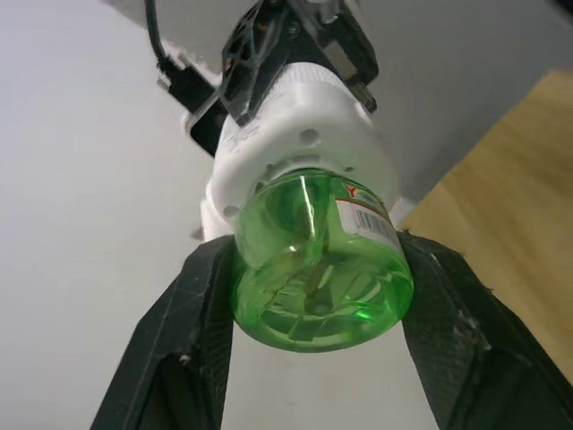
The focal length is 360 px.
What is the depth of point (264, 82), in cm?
11.0
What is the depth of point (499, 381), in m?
0.061
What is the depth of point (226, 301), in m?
0.079
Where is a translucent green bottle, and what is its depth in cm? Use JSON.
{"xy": [325, 284], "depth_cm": 7.9}
